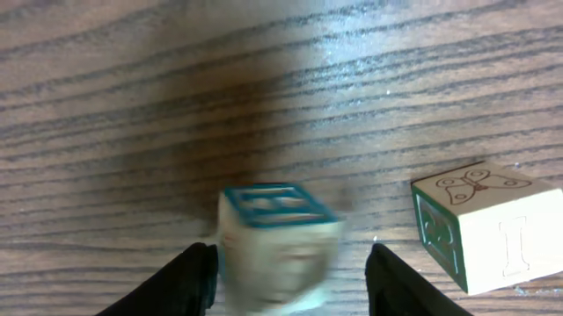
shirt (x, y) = shirt not visible
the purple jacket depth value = not in frame
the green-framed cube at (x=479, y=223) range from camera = 83 mm
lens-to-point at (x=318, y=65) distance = 98 mm
